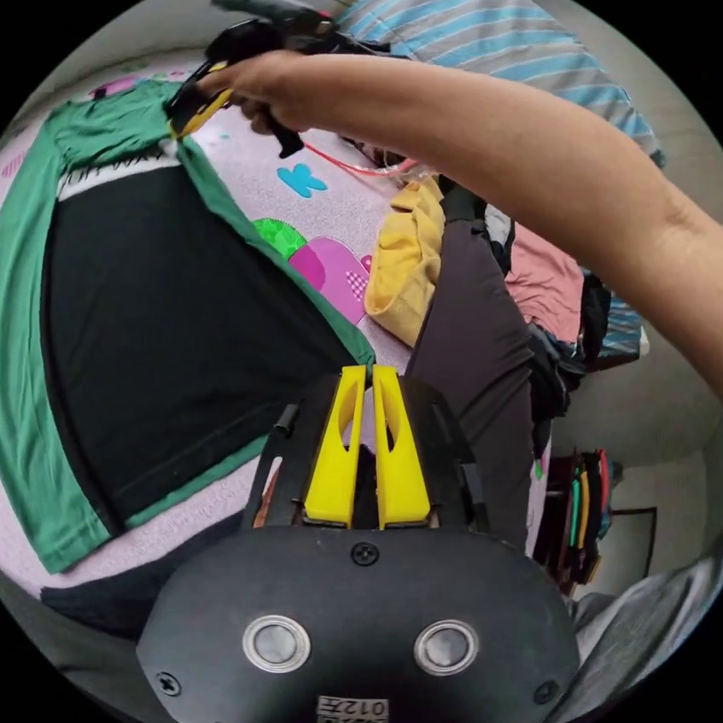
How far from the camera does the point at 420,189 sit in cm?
26.7

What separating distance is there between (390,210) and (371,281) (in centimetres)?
14.8

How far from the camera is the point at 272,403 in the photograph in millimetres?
130

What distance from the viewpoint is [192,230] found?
0.11 m

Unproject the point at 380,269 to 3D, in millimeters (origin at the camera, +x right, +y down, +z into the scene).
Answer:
(17, -84, 210)

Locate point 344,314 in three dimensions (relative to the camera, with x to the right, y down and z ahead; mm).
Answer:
(-13, -35, 178)

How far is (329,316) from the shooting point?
16.3 cm

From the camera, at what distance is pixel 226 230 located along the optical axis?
5.05 inches

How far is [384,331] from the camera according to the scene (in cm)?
20.3

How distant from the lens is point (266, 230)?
0.15 meters

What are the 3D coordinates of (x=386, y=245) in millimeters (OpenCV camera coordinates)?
(25, -115, 223)

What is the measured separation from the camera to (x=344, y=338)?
0.553 ft

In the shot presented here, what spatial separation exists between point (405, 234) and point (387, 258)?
39 millimetres

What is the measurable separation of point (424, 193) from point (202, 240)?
271 millimetres

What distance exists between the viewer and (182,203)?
110mm
